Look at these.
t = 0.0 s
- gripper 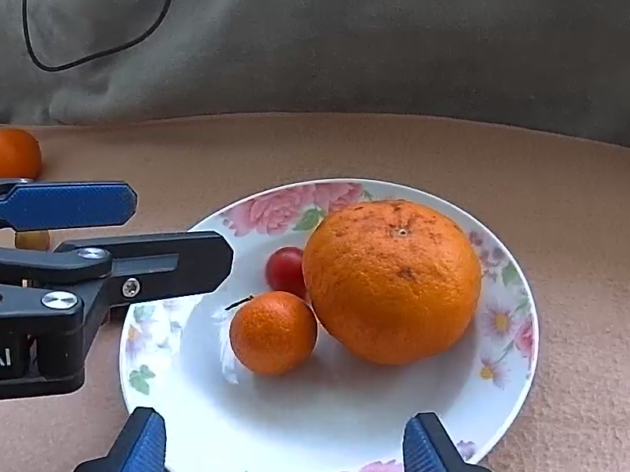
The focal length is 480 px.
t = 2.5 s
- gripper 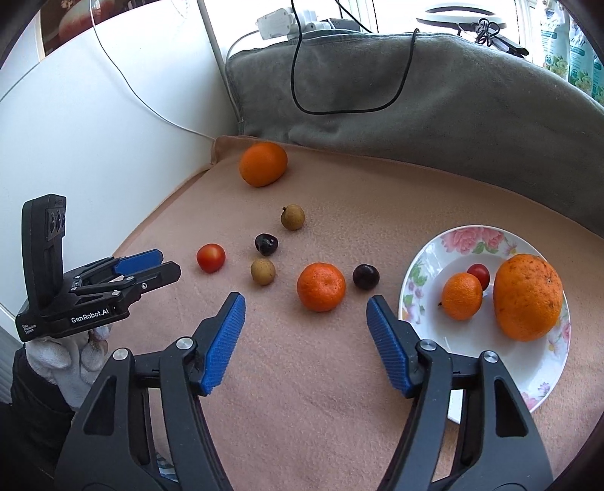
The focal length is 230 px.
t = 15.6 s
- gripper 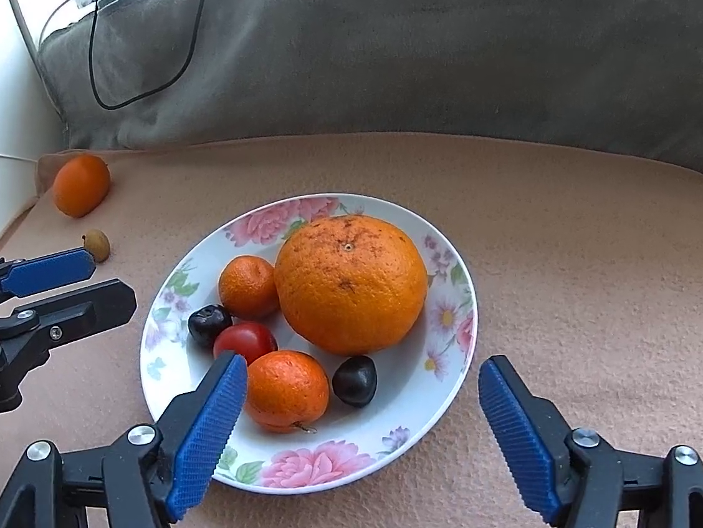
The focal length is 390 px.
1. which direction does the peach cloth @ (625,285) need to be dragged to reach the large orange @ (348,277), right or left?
Left
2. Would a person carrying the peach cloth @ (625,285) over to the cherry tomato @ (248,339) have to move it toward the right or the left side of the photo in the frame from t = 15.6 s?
Left
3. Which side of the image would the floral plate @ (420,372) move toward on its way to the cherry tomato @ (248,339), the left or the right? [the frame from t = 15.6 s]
Left
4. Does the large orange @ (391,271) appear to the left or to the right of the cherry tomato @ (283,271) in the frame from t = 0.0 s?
Right
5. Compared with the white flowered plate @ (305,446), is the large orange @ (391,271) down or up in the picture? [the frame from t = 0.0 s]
Up
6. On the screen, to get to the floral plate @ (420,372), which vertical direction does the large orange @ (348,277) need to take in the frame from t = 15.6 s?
Down
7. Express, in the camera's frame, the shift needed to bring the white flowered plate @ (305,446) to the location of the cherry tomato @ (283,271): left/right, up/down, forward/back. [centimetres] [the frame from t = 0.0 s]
Left 0.8 cm / up 7.1 cm / forward 4.4 cm
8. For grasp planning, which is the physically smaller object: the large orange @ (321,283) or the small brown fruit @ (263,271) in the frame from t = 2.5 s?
The small brown fruit
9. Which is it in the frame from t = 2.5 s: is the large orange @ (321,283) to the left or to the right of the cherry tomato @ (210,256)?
Right
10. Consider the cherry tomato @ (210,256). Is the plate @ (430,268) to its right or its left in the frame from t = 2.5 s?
Right
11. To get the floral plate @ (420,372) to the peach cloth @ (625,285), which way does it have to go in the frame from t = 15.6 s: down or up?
Up
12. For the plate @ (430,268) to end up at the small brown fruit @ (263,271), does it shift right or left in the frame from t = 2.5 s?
Left
